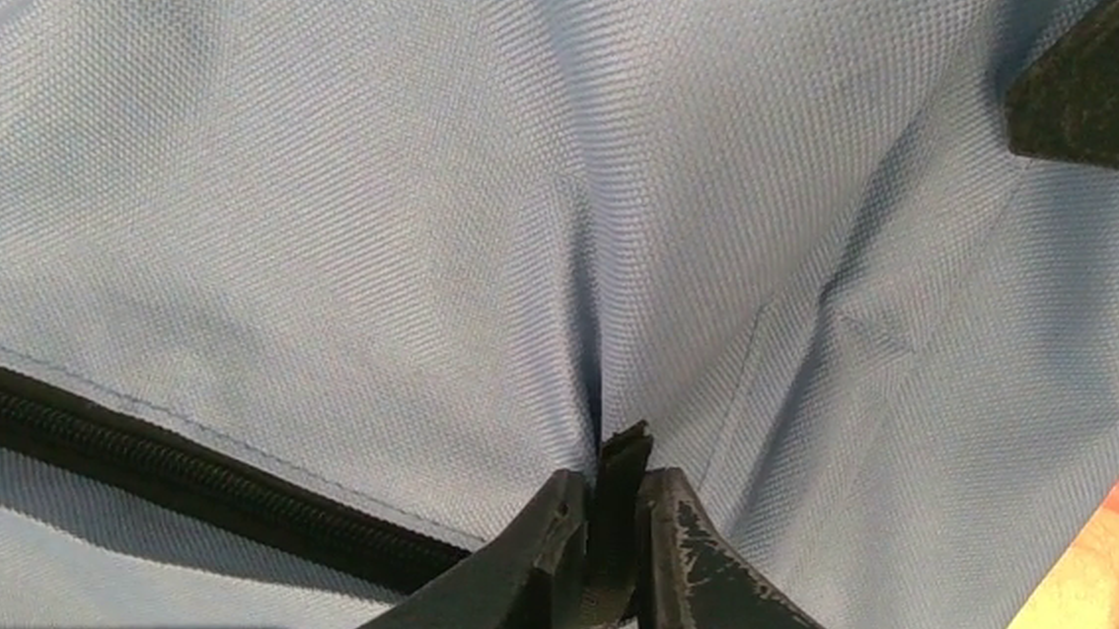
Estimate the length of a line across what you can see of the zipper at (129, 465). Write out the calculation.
Real span ≈ 1.4 cm
Edges: (121, 489), (146, 423)
Span in pixels = √((146 − 121)² + (489 − 423)²) = 71 px
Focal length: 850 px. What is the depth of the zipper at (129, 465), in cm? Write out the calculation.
Distance = focal length × real span / span in pixels = 850 × 1.4 / 71 = 16.8 cm
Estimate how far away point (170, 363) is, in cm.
16.4
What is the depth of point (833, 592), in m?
0.178
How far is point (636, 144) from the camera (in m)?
0.119
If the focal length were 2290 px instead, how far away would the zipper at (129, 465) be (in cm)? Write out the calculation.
Distance = focal length × real span / span in pixels = 2290 × 1.4 / 71 = 45.2 cm
